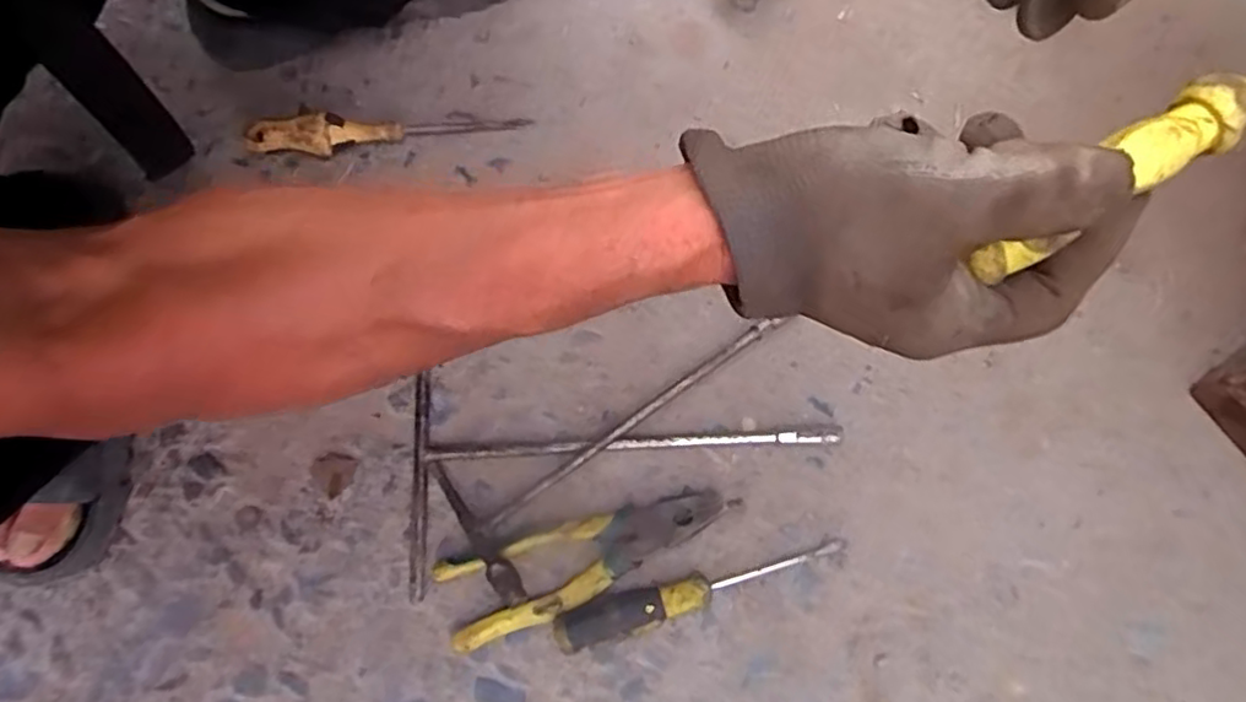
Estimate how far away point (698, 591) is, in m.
0.465
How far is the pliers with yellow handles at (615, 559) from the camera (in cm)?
48.4
